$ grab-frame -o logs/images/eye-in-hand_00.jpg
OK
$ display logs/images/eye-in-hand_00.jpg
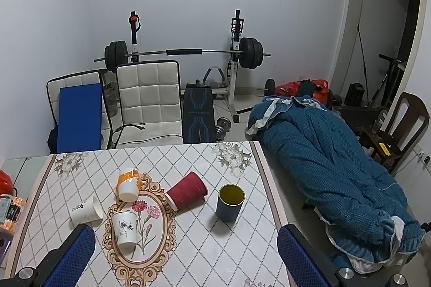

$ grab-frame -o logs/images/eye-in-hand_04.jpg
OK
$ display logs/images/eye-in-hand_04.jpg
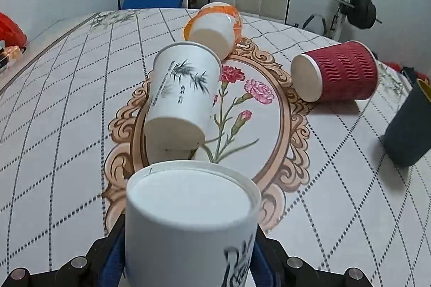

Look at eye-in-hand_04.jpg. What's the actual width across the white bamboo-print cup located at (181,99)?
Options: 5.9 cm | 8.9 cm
5.9 cm
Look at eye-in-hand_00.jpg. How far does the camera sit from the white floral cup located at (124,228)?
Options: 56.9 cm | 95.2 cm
56.9 cm
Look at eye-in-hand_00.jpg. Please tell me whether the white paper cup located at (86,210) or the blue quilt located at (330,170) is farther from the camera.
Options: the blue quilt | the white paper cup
the blue quilt
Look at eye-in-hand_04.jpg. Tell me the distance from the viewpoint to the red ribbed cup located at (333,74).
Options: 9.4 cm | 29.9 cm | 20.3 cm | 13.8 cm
20.3 cm
